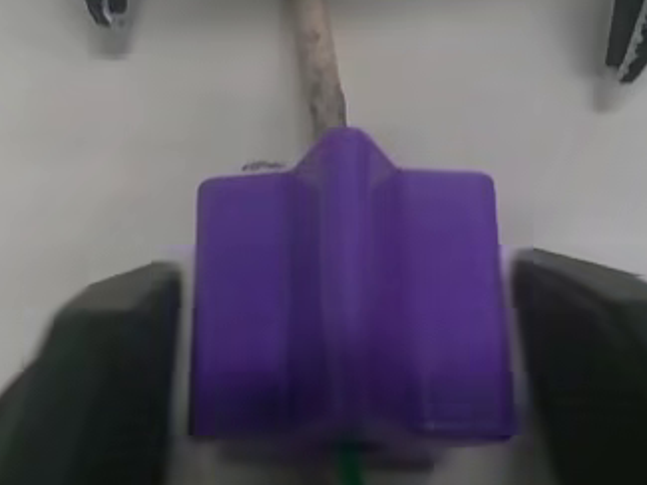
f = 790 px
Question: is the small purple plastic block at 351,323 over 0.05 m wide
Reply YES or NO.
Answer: NO

